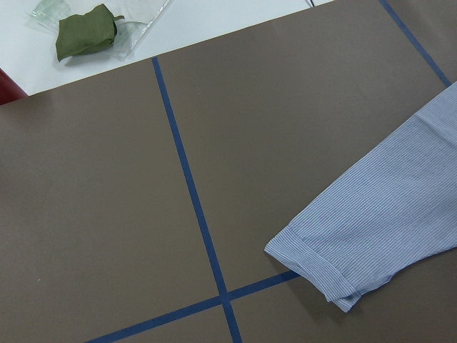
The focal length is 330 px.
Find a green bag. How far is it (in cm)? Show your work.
Position in the image: (88, 33)
Edges: (56, 44), (114, 22)
Apparent size = sqrt((114 - 56)**2 + (44 - 22)**2) = 62 px
Real size ~ 12.9 cm
Distance = focal length * real size / apparent size = 330 * 12.9 / 62 = 68.7 cm
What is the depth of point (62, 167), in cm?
48.6
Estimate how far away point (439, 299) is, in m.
0.372
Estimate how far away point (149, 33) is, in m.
0.722
